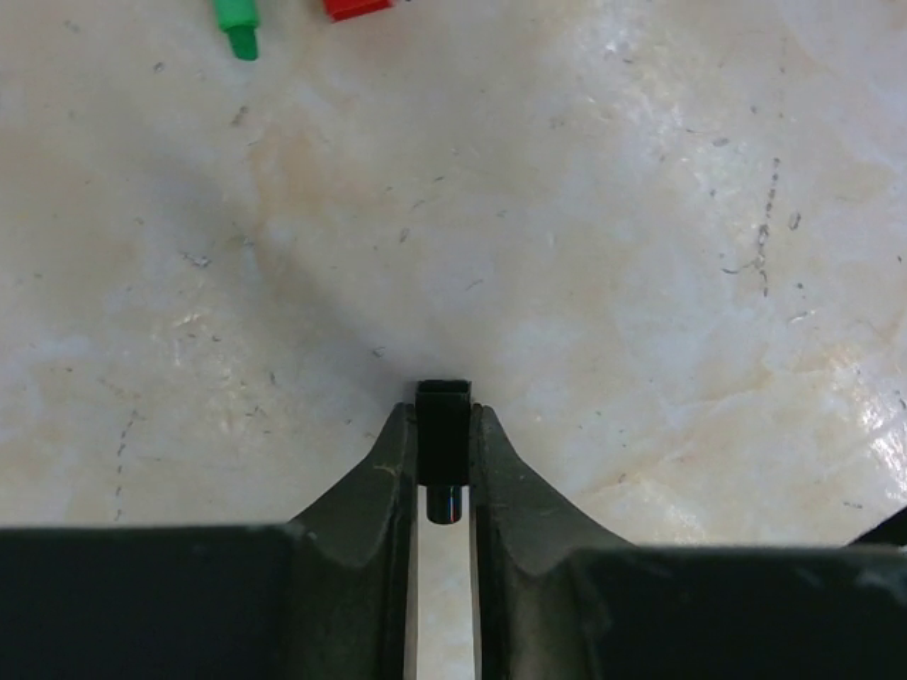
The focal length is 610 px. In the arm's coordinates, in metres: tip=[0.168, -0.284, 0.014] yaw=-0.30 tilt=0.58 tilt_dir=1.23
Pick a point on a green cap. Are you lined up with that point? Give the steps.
Green cap: at (243, 34)
Spot straight below the gripper: (446, 419)
Gap right in the image ≈ -0.038 m
Gap up in the image ≈ 0.083 m
Image right, in the arm's axes = (cos(yaw), sin(yaw)) = (cos(-0.30), sin(-0.30)) = (0.955, -0.296)
Image up, in the arm's axes = (-sin(yaw), cos(yaw)) = (0.296, 0.955)
Move = gap right · image right + gap up · image up = -0.038 · (0.955, -0.296) + 0.083 · (0.296, 0.955) = (-0.012, 0.091) m
New position = tip + move = (0.168, -0.284) + (-0.012, 0.091) = (0.156, -0.193) m
Length of the move = √((-0.012)² + 0.091²) = 0.092 m
Lined up (within 0.02 m)? 0.092 ≥ 0.02, so no
